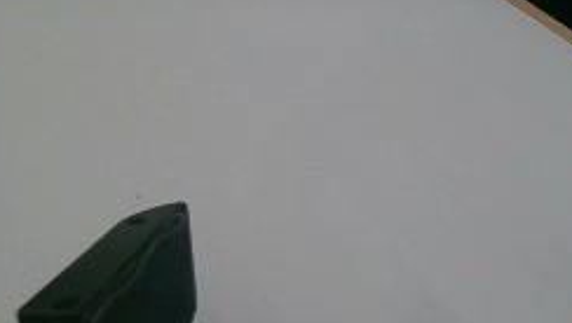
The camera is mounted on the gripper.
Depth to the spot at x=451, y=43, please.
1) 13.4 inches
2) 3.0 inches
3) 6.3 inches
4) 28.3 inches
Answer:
1
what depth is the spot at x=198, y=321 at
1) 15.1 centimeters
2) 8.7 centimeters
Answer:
1
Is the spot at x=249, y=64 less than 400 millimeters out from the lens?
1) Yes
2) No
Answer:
1
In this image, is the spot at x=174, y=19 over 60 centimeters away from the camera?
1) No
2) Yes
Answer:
1
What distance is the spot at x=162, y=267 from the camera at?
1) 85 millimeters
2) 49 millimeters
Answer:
1
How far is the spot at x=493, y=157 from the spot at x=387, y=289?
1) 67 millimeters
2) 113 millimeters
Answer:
2
